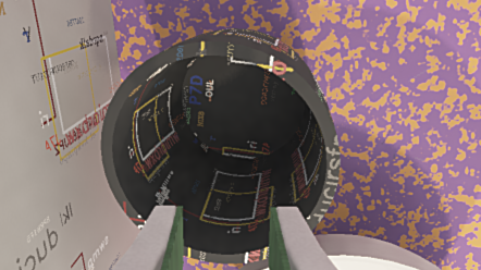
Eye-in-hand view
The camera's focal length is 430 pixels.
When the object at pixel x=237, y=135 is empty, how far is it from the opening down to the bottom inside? ~7.4 centimeters
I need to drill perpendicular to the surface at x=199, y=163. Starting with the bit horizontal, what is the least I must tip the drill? ~7°
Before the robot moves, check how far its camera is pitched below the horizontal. ~68°
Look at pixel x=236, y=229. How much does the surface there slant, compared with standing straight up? ~1°
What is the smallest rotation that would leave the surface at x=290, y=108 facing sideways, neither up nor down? ~90°
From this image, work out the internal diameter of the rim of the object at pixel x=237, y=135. ~7.3 centimeters
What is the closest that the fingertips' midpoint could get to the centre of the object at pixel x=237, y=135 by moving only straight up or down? ~1.0 centimeters
